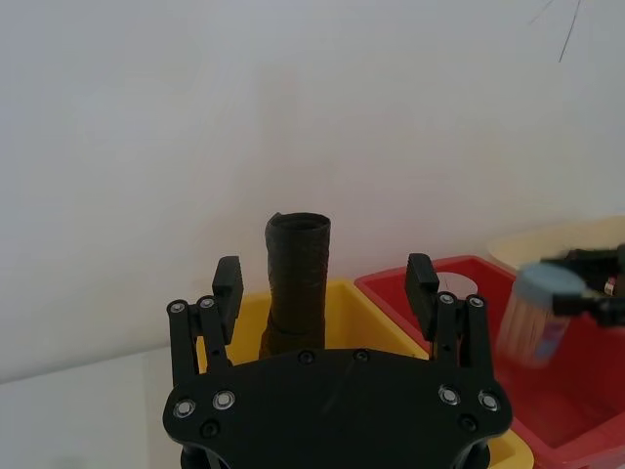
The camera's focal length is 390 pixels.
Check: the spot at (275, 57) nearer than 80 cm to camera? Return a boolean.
True
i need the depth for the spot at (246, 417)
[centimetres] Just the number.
10.2
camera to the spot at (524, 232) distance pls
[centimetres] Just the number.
61.1
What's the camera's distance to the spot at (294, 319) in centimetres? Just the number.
31.1
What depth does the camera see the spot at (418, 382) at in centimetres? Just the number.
11.1
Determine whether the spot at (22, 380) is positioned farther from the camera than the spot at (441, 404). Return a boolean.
True
